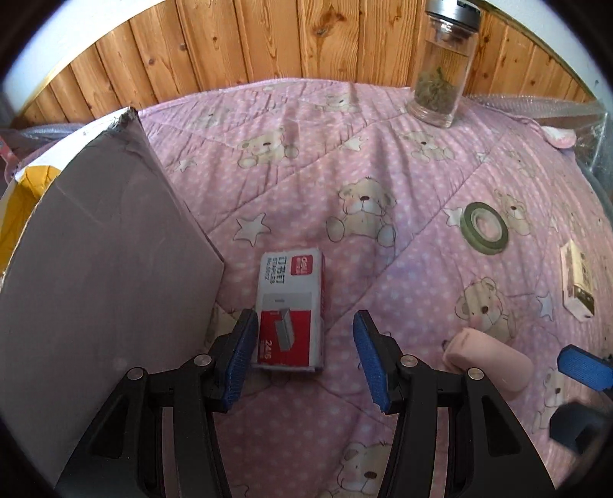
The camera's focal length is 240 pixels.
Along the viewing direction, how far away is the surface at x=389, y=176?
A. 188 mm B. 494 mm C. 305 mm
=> A
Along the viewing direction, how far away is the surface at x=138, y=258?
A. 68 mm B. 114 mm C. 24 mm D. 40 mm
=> A
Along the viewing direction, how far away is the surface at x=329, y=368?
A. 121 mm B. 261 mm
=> A
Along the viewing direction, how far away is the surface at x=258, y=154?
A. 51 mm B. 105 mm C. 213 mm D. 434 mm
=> C
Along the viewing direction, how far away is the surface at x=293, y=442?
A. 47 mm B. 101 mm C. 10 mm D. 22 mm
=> B
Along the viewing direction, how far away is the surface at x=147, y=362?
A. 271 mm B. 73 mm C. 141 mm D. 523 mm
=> B
